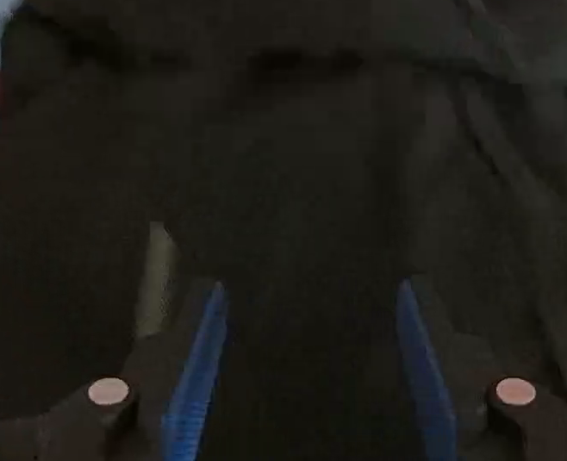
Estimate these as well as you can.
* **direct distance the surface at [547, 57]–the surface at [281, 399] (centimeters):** 25.0
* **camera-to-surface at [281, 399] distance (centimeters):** 17.8
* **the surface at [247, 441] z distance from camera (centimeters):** 17.0
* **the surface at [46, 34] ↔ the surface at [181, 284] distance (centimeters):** 13.8
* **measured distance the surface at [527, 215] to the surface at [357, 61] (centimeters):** 11.5
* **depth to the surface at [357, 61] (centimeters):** 25.7
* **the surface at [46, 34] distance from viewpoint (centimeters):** 22.2
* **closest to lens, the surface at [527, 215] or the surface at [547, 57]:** surface at [527, 215]
